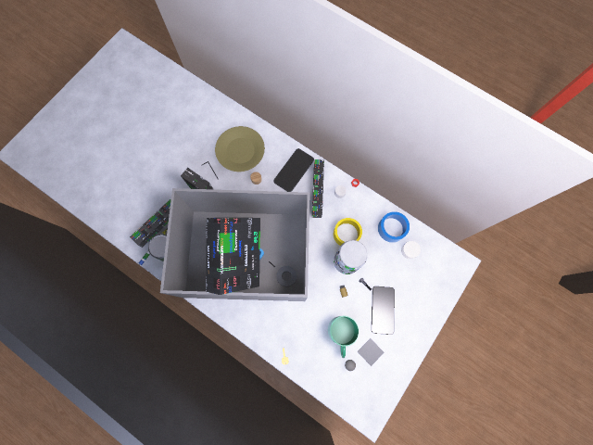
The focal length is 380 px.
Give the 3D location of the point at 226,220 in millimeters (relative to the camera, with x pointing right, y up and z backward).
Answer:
(-185, 6, -1004)

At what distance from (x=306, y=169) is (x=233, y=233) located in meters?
0.443

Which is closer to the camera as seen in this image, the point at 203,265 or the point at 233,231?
the point at 233,231

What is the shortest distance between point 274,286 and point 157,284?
35.00 inches

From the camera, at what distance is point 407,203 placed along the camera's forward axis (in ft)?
5.672

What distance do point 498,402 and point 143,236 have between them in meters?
1.718

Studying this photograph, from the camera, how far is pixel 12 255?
1032 millimetres

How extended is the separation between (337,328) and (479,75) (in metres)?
1.795

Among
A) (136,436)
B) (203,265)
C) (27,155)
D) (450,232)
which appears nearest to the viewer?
(136,436)

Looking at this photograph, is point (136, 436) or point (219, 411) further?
point (219, 411)

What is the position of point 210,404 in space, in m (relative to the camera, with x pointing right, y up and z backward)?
(-0.226, -0.479, -0.999)

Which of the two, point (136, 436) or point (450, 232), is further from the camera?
point (450, 232)

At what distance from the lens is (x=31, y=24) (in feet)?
7.415

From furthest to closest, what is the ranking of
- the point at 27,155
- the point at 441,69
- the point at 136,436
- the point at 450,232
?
the point at 450,232, the point at 27,155, the point at 441,69, the point at 136,436

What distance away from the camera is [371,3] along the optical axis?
7.602ft

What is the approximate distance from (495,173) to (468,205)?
26.4cm

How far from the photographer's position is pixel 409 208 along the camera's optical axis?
5.766 ft

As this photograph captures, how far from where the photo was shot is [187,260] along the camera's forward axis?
4.124 feet

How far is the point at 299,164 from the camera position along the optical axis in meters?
1.354

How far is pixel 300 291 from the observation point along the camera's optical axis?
124.7 centimetres

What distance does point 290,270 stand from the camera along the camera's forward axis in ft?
4.085

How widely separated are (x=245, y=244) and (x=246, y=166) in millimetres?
388

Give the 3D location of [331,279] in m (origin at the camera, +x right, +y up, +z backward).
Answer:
(0.115, -0.189, -1.261)
